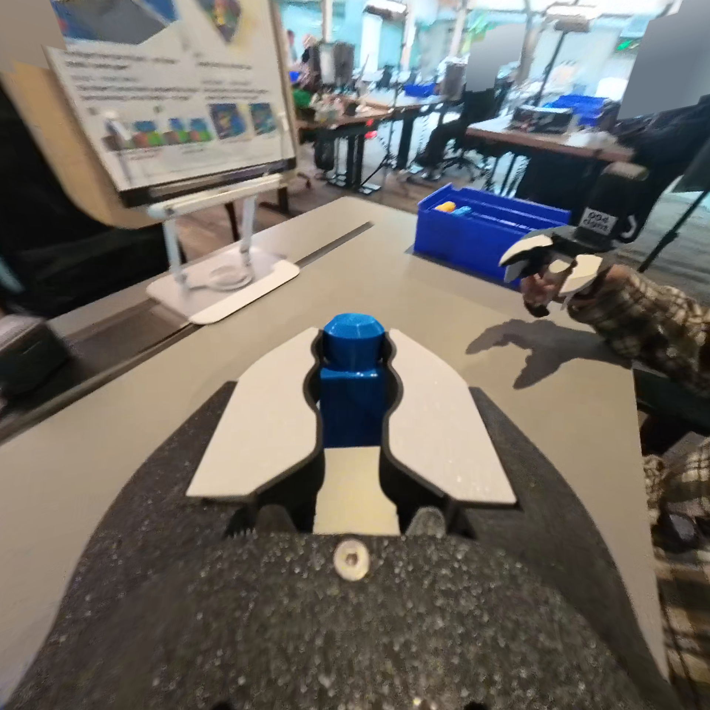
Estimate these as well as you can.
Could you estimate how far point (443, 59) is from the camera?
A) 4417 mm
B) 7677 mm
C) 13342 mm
A
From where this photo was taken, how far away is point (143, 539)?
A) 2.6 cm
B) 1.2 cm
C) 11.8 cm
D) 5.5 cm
D
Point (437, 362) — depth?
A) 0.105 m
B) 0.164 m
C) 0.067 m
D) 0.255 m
A
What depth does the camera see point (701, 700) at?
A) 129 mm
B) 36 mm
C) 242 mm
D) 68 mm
C
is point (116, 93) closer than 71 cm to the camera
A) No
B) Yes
B
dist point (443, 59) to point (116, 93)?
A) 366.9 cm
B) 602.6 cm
B
